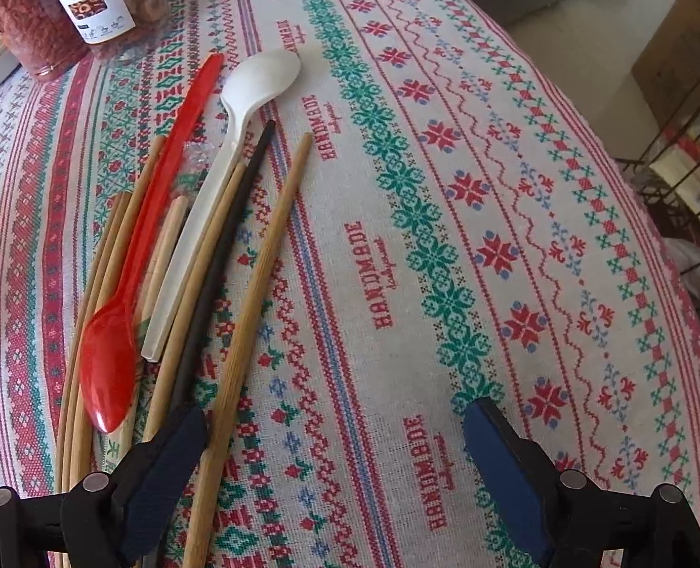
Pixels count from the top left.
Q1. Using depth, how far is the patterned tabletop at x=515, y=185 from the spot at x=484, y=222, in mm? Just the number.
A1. 26

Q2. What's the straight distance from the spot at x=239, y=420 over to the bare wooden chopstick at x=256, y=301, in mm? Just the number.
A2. 41

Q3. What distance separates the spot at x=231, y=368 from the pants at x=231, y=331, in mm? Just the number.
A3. not visible

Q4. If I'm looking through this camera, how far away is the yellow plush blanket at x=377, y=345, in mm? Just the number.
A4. not in the image

